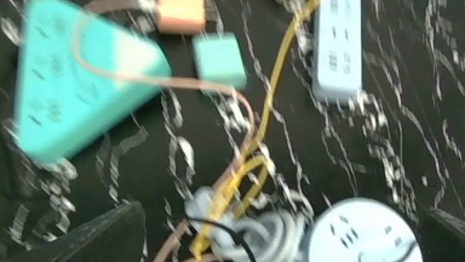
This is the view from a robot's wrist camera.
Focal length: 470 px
**Robot gripper question: is the teal triangular power strip at (65, 107) more than 200 millimetres from the fingertips in a straight line?**
yes

**Answer right or left: which side of the long pale power strip at (338, 16) is the gripper on in the image?**
left

**In the image, to move the teal triangular power strip at (65, 107) to the long pale power strip at (338, 16), is the direction down or up?**
up

